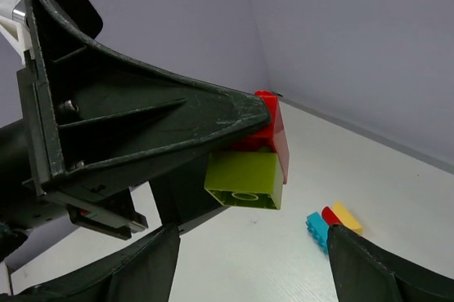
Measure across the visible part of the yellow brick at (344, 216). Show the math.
True size: about 6.2 cm
Opposite edges: (333, 204), (361, 234)
Apparent size = sqrt((361 - 333)^2 + (234 - 204)^2) = 41 px
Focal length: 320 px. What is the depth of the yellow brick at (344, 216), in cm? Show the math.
Distance = focal length * true size / apparent size = 320 * 6.2 / 41 = 48.4 cm
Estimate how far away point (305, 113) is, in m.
0.754
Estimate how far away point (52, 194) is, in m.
0.112
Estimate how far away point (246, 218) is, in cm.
57.3
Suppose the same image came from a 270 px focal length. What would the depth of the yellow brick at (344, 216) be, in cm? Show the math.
Distance = focal length * true size / apparent size = 270 * 6.2 / 41 = 40.8 cm
